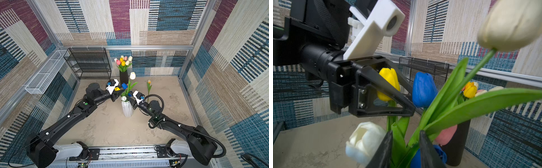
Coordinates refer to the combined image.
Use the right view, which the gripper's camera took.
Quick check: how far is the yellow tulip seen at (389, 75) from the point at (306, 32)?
~14.9 centimetres
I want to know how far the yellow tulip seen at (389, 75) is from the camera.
Roughly 12.6 centimetres from the viewpoint.
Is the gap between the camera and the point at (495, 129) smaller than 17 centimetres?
no
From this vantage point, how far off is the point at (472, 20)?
It's about 45.5 centimetres away.
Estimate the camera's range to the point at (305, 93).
The point at (305, 93) sits about 51.1 centimetres away.
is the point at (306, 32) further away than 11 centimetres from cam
yes
